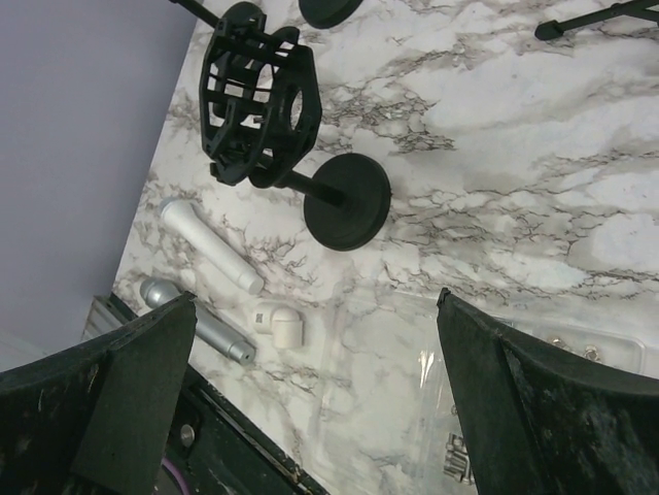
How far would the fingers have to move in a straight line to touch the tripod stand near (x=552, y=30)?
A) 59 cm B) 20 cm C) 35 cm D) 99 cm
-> C)
